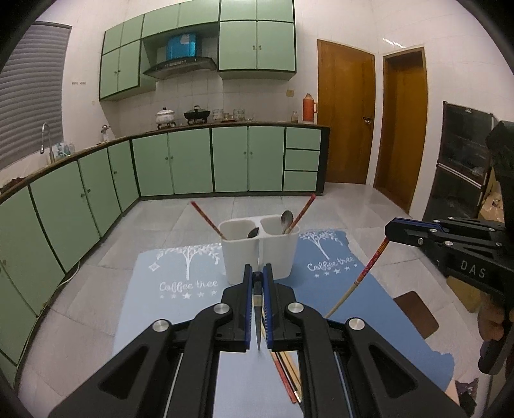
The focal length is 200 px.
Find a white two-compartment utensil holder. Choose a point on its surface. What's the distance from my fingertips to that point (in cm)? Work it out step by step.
Where the fingertips would meet: pixel (256, 270), depth: about 13.1 cm
White two-compartment utensil holder: pixel (272, 247), depth: about 36.5 cm
Forward = object depth - fingertip depth = 36.5 - 13.1 = 23.4 cm
Right of the fingertips: about 3.0 cm
Down from the fingertips: about 1.9 cm
Total distance = sqrt(forward^2 + right^2 + down^2) = sqrt(23.4^2 + 3.0^2 + 1.9^2) = 23.7 cm
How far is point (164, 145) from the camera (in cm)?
179.4
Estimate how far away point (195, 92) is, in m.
1.969
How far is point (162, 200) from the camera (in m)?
2.068
